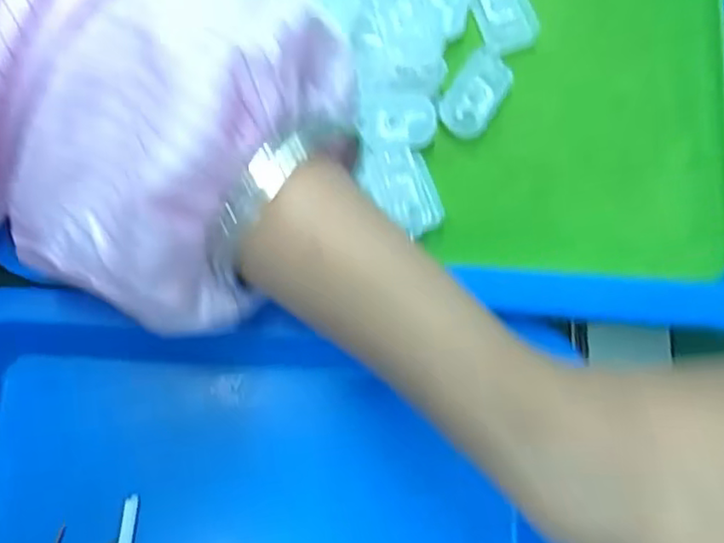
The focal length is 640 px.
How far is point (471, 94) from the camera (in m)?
0.27
